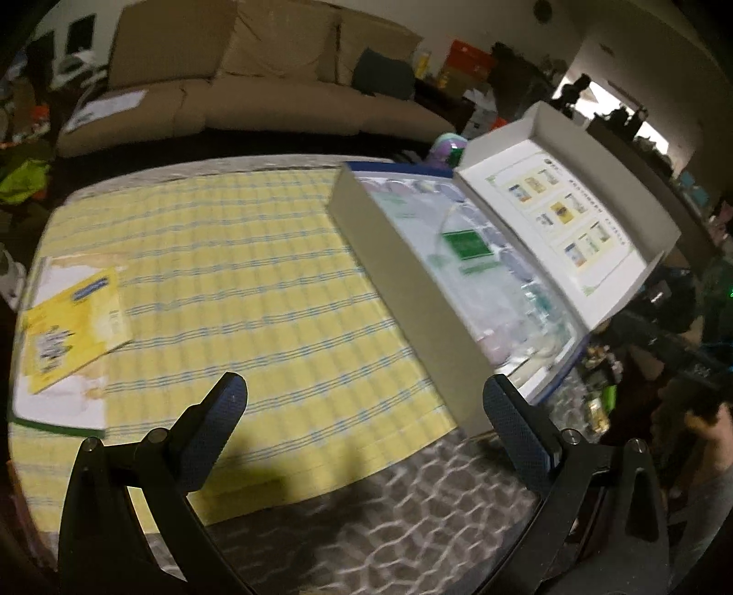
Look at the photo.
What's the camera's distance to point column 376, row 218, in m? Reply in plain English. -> Point column 376, row 218 lies at roughly 0.362 meters from the camera.
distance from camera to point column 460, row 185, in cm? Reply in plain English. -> Along the camera's viewing axis, point column 460, row 185 is 52.6 centimeters out.
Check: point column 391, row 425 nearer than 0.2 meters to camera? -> no
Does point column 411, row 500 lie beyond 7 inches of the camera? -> yes
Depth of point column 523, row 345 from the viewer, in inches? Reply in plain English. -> In this image, the depth of point column 523, row 345 is roughly 12.0 inches.
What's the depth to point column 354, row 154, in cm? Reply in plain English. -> The camera is separated from point column 354, row 154 by 111.3 centimeters.
